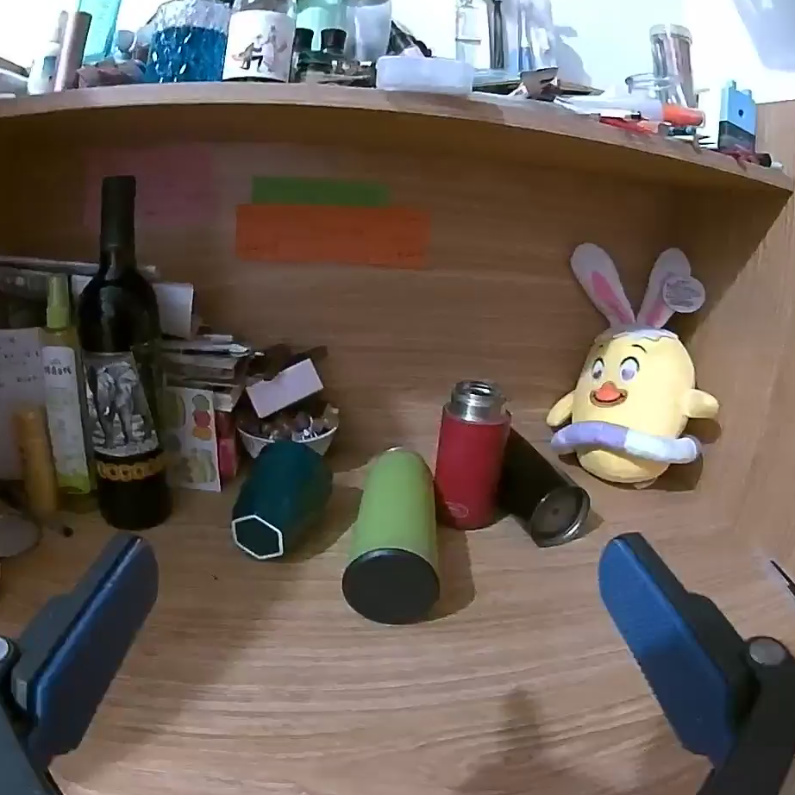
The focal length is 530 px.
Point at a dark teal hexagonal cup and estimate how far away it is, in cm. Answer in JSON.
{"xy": [281, 499], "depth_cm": 39.9}
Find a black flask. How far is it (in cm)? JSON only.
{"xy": [543, 489], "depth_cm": 43.5}
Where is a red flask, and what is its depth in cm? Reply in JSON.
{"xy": [471, 455], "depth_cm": 44.6}
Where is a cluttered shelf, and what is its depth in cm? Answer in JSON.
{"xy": [378, 107], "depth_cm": 32.1}
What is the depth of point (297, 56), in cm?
36.3
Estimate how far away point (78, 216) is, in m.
0.502
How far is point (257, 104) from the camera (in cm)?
31.7
